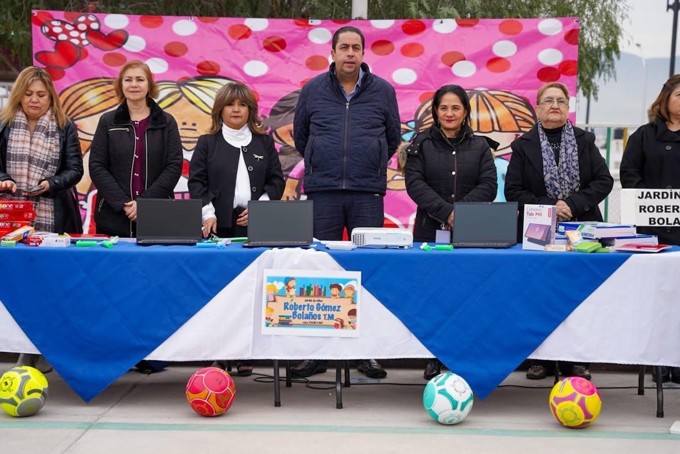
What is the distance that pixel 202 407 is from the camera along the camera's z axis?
3.83 metres

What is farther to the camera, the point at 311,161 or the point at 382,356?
the point at 311,161

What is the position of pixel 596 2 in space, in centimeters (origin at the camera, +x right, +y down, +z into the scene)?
(293, -256, 959)

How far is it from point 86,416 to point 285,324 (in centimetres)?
101

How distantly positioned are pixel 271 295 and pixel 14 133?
6.43ft

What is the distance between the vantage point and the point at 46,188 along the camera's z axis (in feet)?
15.6

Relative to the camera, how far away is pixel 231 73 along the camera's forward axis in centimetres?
660

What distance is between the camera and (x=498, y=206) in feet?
13.6

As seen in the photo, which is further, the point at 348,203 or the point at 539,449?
the point at 348,203

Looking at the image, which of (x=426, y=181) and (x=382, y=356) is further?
(x=426, y=181)

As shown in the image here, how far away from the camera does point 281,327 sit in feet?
12.9

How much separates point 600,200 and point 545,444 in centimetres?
173

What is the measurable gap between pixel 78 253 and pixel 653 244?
2750 mm

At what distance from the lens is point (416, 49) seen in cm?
655

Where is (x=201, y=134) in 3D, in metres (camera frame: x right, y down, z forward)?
(-1.09, -0.73, 6.65)

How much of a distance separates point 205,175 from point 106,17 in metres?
2.37

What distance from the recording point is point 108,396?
425 centimetres

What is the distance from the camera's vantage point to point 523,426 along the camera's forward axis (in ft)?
12.5

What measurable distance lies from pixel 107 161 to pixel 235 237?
90 centimetres

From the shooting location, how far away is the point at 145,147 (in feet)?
16.0

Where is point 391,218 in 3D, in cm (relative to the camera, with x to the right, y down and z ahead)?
(40, -7, 660)
